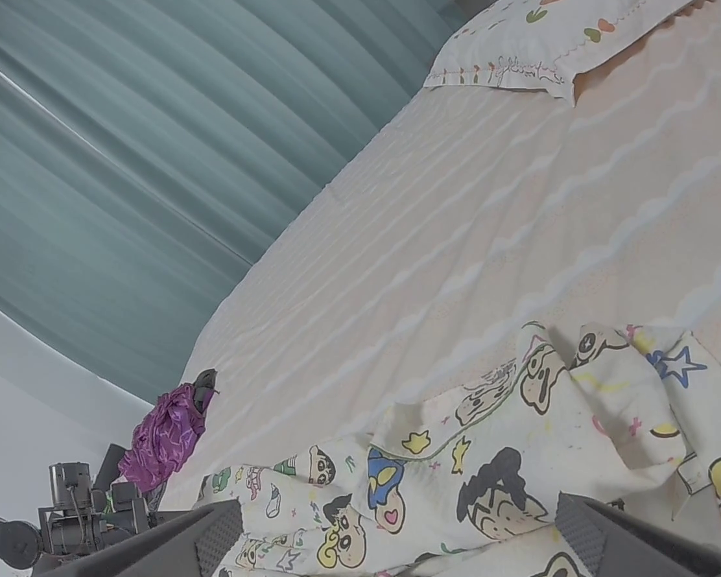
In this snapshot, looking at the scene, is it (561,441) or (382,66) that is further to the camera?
(382,66)

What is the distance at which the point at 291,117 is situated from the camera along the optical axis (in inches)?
56.64

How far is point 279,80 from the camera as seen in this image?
1.35 metres

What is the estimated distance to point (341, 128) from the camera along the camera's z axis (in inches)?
58.08

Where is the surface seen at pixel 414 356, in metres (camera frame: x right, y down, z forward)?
(0.047, 0.059, 0.284)

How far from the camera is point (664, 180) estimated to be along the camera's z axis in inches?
7.26

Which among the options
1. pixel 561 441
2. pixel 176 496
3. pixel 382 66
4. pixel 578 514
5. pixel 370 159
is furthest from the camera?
pixel 382 66

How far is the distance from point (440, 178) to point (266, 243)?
1420 mm

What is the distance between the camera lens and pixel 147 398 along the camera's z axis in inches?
94.06

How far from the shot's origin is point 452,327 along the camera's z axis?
269mm

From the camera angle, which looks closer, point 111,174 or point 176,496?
point 176,496

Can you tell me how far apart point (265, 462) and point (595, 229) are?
0.42m

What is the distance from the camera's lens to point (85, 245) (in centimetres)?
166.7

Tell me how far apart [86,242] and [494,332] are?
7.312 ft

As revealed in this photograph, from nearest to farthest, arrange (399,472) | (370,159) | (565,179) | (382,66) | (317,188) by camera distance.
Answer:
(399,472) → (565,179) → (370,159) → (382,66) → (317,188)

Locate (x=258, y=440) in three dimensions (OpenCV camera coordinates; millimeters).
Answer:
(-143, 203, 422)

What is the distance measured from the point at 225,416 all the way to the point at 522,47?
0.78m

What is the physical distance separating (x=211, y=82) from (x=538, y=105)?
1.45m

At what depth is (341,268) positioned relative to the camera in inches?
22.21

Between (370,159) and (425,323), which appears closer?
(425,323)

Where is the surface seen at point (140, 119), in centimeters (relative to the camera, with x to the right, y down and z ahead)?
(-103.3, -81.5, 137.3)

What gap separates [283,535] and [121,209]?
1.91 meters

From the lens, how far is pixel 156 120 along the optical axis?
4.548 ft
